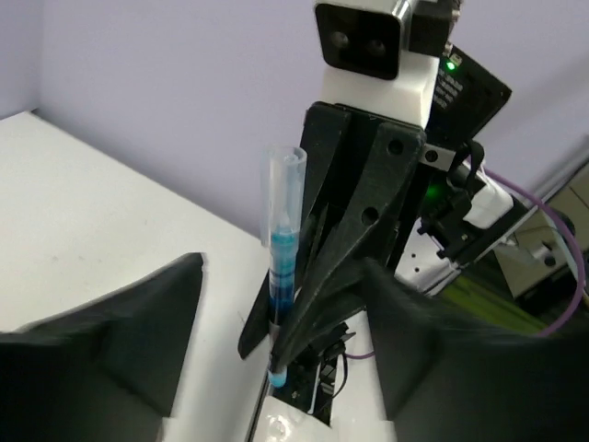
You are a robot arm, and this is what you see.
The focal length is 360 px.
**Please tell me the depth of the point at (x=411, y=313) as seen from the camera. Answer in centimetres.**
8.6 centimetres, roughly.

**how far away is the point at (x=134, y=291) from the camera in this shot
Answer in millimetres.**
101 millimetres.

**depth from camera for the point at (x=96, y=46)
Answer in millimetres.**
Looks like 718 millimetres.

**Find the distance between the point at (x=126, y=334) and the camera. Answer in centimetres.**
8.2 centimetres or so.

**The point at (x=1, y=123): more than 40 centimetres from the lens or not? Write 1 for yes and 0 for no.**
1

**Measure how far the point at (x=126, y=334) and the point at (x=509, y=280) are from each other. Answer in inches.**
Straight line: 142.4 inches.

